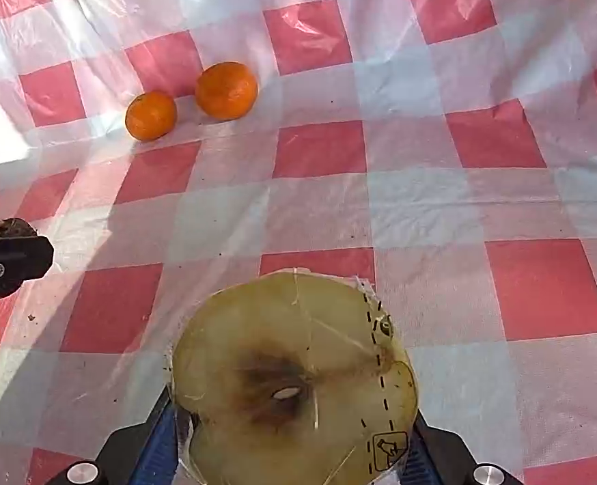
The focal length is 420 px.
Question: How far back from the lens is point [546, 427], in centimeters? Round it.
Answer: Roughly 14 cm.

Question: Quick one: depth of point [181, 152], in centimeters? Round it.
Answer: Roughly 29 cm.

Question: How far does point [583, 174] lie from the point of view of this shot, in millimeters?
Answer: Roughly 214 mm.

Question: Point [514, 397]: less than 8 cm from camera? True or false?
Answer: False.

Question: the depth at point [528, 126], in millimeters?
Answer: Roughly 241 mm.

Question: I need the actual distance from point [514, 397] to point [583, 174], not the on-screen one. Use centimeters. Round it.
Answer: Roughly 15 cm.

